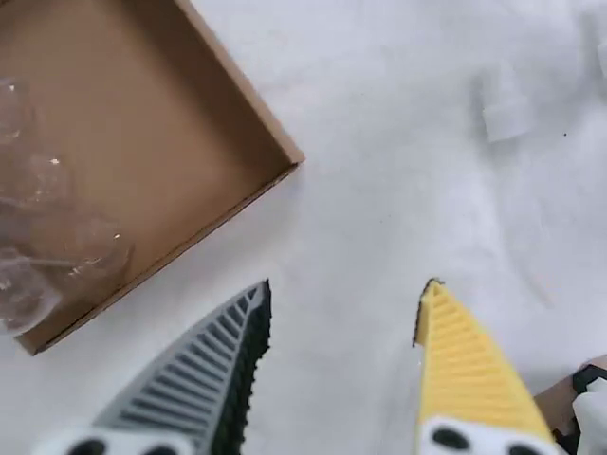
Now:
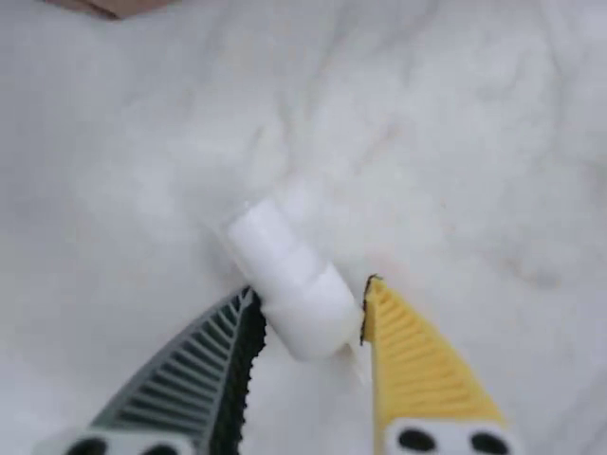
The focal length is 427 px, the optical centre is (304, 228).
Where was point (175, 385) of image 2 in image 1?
on the gripper
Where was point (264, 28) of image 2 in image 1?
[145, 311]
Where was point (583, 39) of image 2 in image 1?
[298, 262]
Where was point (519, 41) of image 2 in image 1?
[267, 275]
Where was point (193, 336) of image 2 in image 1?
on the gripper
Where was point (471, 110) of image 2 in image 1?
hidden
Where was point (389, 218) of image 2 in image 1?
hidden
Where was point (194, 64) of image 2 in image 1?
[119, 337]
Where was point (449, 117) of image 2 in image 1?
hidden
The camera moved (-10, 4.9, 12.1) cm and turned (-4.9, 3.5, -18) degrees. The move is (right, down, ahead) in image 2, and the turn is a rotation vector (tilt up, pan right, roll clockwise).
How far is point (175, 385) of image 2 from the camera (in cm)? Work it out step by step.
In image 1: it moves with the camera, so can't triangulate
Estimated depth ≈ 8.8 cm
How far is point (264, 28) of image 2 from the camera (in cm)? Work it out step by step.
In image 1: (145, 311)
Lens distortion: small
With the camera's turn undone = (145, 311) rotated by (4.9, -3.5, 18) degrees = (104, 218)
Shift in y = 218 - 28 = 190 px
Pixels from centre = 218 - 228 = -10 px
Depth = (focal length · move down - pixels from centre · move ahead) / shift = (427 · 4.9 - (-10) · 12.1) / 190 = (2092.3 - (-121)) / 190 = 2213.3 / 190 = 11.6 cm
